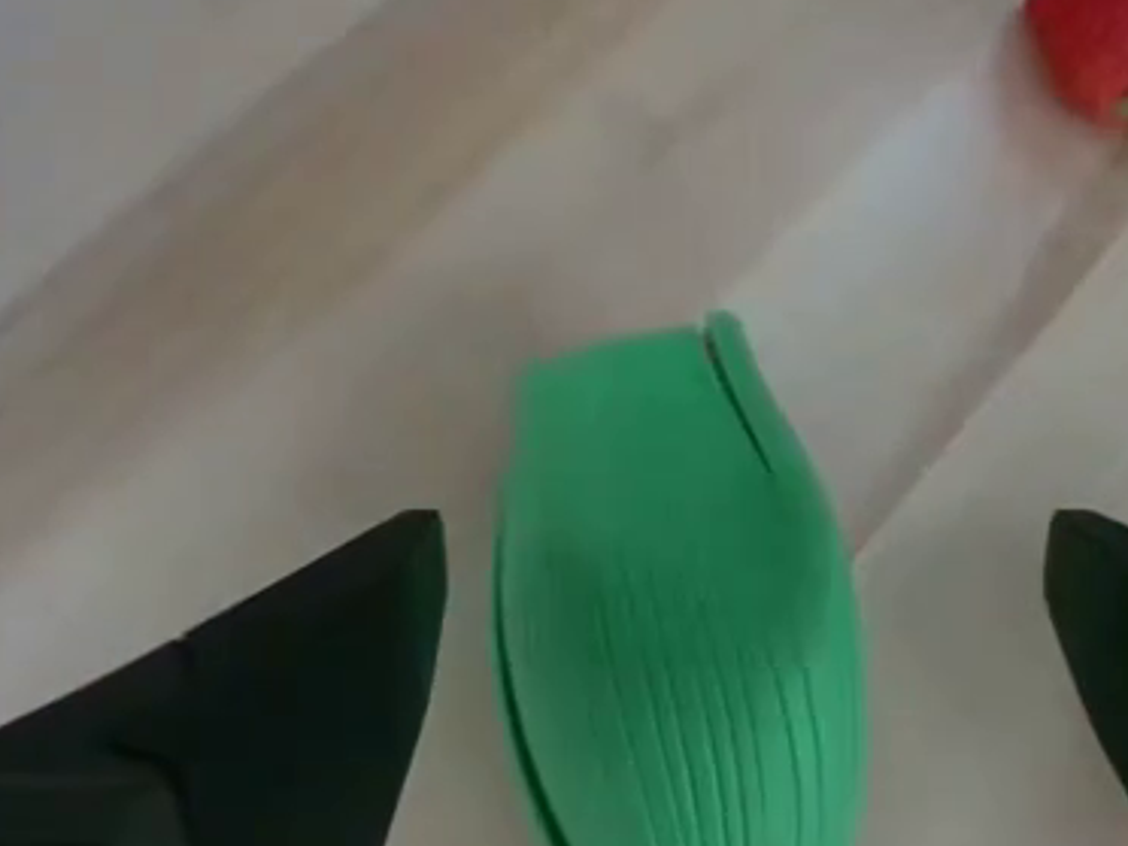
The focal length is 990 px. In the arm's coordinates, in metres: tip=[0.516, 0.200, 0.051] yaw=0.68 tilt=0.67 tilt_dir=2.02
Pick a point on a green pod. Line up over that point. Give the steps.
Green pod: at (680, 686)
Where the gripper would land: (766, 558)
Offset right in the picture ≈ -0.010 m
Offset up in the picture ≈ -0.014 m
Picture right, in the arm's axes = (cos(yaw), sin(yaw)) = (cos(0.68), sin(0.68)) = (0.778, 0.629)
Picture up, in the arm's axes = (-sin(yaw), cos(yaw)) = (-0.629, 0.778)
Move = offset right × picture right + offset up × picture up = -0.010 × (0.778, 0.629) + (-0.014) × (-0.629, 0.778) = (0.001, -0.017) m
New position = tip + move = (0.516, 0.200) + (0.001, -0.017) = (0.517, 0.183) m
Distance to move = √(0.001² + (-0.017)²) = 0.017 m
Lined up already (within 0.02 m)? 0.017 < 0.02, so yes
